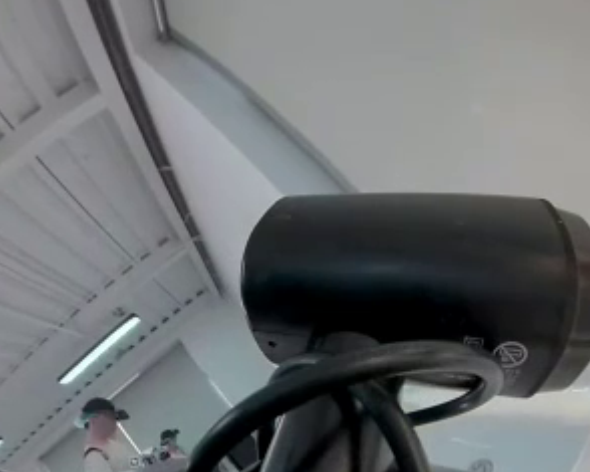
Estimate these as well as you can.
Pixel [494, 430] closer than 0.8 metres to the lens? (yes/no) yes
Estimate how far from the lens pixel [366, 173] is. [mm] It's roughly 803 millimetres from the lens.
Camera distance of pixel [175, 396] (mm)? 3843 millimetres or so.
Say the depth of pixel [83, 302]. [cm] Pixel [83, 302] sits about 242.8 centimetres away.
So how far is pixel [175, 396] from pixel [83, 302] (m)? That's roughly 2.262 metres.
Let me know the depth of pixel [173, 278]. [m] Roughly 3.401 metres from the viewpoint.
